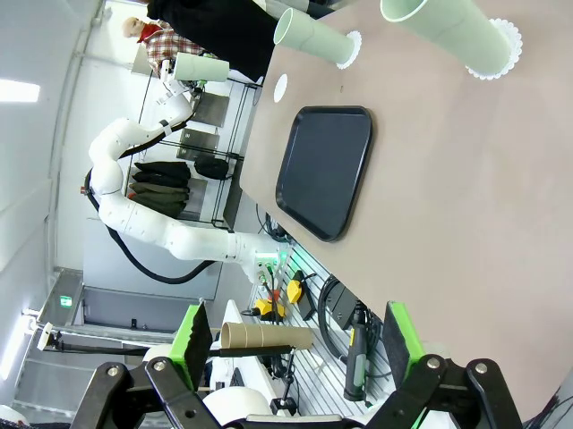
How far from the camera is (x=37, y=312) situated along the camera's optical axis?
2995 mm

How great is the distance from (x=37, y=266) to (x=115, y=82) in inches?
101.04

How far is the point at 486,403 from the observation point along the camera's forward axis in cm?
7.2

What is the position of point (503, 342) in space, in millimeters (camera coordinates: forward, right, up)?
(279, 234, -128)

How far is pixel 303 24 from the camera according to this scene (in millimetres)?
554

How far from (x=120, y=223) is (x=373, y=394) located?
826 mm

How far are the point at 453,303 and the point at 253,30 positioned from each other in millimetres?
1841

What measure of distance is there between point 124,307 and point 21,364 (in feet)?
7.091

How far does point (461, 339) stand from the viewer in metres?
0.330

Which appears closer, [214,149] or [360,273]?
[360,273]

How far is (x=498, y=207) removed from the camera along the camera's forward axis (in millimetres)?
313

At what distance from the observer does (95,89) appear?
3434mm

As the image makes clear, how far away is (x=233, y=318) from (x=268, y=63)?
1.504 meters

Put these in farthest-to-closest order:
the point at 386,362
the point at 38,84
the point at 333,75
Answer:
the point at 38,84 → the point at 333,75 → the point at 386,362

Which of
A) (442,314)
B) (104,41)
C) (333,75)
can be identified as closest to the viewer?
(442,314)

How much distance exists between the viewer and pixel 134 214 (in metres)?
0.900

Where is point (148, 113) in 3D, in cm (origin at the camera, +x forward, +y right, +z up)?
(384.7, -182.5, 146.0)

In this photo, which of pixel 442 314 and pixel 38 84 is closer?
pixel 442 314

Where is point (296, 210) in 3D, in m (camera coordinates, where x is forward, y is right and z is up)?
(0.760, 0.024, 0.033)

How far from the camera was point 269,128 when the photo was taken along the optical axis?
1.026 m

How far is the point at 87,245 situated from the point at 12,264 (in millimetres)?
1429

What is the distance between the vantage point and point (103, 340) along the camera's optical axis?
10.792 feet

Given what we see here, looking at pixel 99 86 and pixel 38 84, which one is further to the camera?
pixel 99 86
